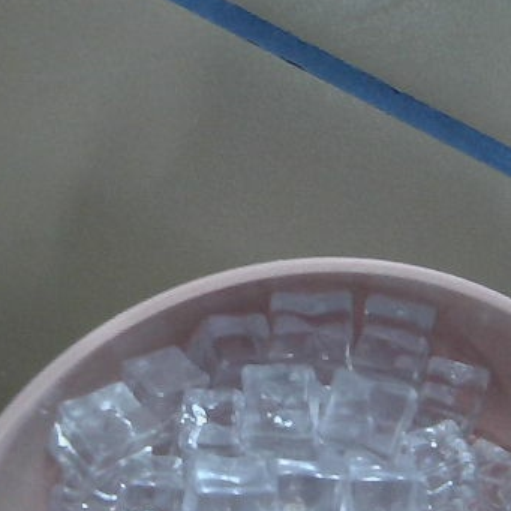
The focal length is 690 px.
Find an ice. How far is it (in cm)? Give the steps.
Pixel: (367, 412)
Edge pixels: (359, 447), (376, 379)
Apparent size = sqrt((376 - 359)^2 + (447 - 379)^2) = 70 px
True size ≈ 2.1 cm
Depth = focal length * true size / apparent size = 690 * 2.1 / 70 = 20.7 cm
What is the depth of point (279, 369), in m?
0.207
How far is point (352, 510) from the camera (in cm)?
20.9
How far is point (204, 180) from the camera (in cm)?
26.4
